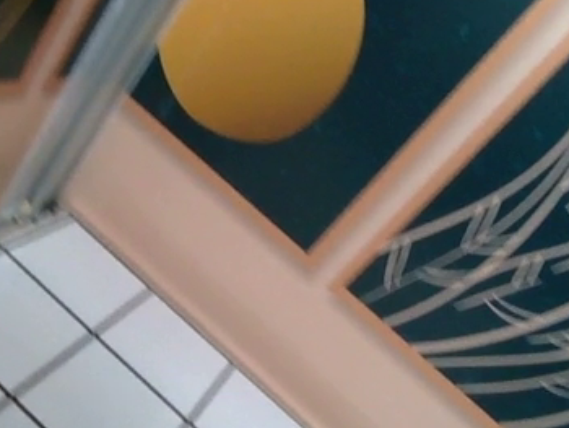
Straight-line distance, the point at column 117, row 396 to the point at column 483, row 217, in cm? Approx. 30.9 centimetres.
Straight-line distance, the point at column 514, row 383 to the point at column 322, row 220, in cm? Approx. 20.4 centimetres.
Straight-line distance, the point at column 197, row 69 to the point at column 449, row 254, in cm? Approx. 25.9 centimetres.
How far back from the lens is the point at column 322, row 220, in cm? Approx. 55.3 centimetres.
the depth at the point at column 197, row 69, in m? Approx. 0.553 metres.
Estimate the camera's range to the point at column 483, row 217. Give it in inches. Approx. 20.4 inches.
